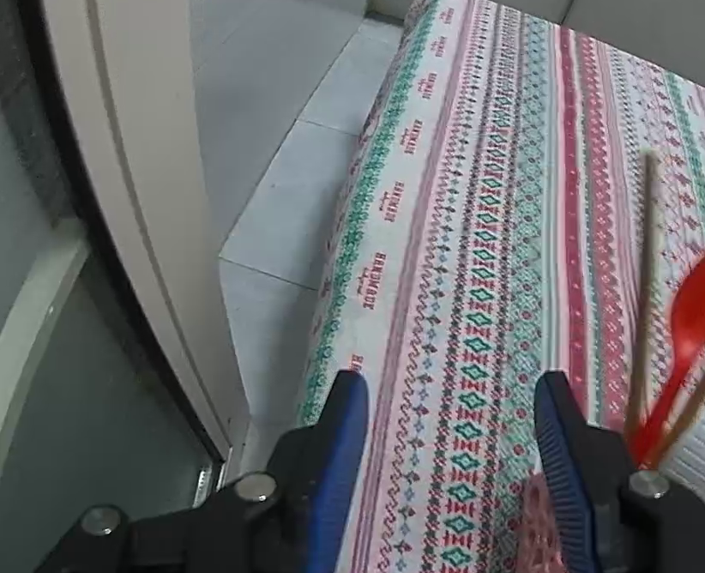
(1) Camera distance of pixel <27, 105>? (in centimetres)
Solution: 13 centimetres.
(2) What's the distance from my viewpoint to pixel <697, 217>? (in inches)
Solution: 16 inches.
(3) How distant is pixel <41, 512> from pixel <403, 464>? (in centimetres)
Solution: 17 centimetres.
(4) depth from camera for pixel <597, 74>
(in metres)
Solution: 0.50 metres.
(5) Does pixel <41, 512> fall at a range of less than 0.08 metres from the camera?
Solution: Nope.
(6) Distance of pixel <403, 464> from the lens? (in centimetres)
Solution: 26 centimetres.
